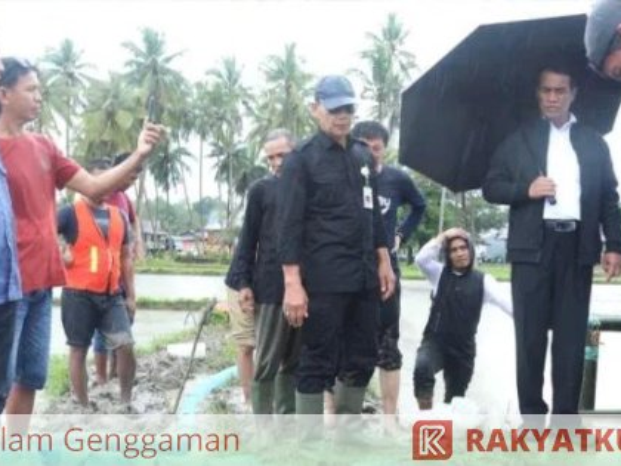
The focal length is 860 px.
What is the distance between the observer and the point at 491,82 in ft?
14.4

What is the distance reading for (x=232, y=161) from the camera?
216 ft

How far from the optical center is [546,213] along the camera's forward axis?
4157 millimetres

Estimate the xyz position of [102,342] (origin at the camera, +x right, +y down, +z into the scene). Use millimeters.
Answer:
(-1687, 888, 6941)

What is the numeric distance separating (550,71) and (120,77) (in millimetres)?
53038

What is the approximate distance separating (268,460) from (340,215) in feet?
4.00

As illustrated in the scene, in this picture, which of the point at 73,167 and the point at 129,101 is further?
the point at 129,101

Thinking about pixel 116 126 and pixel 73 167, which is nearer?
pixel 73 167

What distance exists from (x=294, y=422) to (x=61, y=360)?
15.8 ft

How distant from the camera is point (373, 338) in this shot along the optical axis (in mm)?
4303

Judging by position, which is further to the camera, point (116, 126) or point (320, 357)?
point (116, 126)

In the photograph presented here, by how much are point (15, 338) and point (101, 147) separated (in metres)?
45.8

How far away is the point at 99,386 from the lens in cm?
697

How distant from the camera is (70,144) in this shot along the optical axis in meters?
53.9

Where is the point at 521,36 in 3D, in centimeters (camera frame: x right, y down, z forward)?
(100, -94, 411)

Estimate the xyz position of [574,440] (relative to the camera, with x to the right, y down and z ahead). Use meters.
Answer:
(1.22, 0.95, 3.97)

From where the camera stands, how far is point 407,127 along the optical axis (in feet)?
14.6

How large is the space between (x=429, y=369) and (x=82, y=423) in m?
2.07

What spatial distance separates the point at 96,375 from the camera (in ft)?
23.7

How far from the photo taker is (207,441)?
13.5 feet

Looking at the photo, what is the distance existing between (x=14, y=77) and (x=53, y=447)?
5.52ft

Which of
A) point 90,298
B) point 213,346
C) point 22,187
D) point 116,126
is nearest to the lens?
point 22,187

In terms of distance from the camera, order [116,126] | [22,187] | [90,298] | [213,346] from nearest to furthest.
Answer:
1. [22,187]
2. [90,298]
3. [213,346]
4. [116,126]
